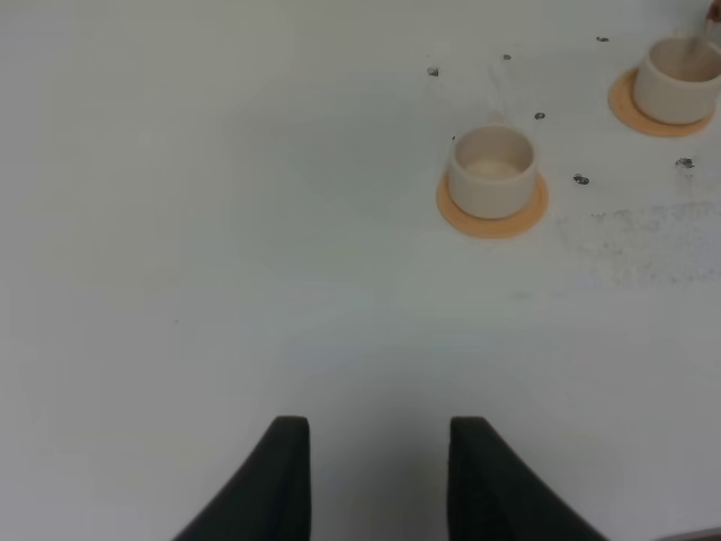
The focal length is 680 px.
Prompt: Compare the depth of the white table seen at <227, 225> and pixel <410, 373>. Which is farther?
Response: white table seen at <227, 225>

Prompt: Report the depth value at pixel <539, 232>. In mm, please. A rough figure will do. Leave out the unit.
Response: 434

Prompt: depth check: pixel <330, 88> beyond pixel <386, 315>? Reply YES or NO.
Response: YES

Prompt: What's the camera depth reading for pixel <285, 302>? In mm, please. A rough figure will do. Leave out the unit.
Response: 415

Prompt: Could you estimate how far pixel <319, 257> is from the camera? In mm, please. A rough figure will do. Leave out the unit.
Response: 435

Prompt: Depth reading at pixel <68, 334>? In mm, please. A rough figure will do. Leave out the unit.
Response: 413

